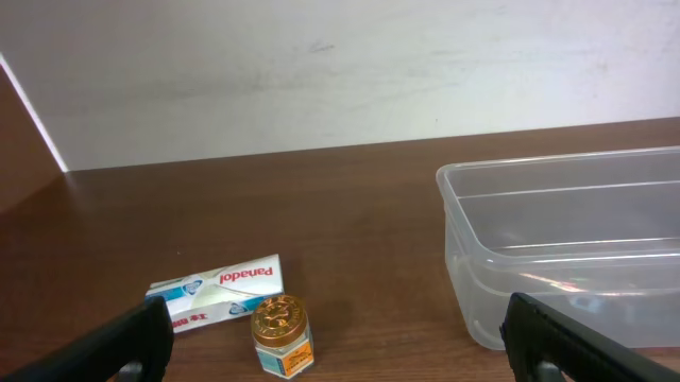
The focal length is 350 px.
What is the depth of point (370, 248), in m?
0.376
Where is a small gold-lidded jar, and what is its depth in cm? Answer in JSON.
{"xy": [279, 323], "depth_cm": 23.8}
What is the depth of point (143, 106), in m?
0.599
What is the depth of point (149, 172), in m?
0.619
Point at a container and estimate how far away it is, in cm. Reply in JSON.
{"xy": [563, 222], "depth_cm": 32.5}
